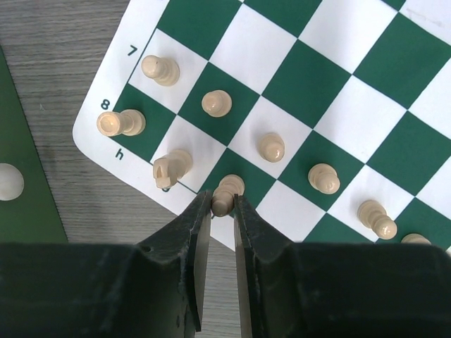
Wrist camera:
The answer for where the board at pixel (347, 77) is vertically in the image relative to the small cream wooden pawn at pixel (371, 214) is up.
To sit at the horizontal centre of the frame, the small cream wooden pawn at pixel (371, 214) should move left.
Answer: to be horizontally centred in the photo, the board at pixel (347, 77) moves left.
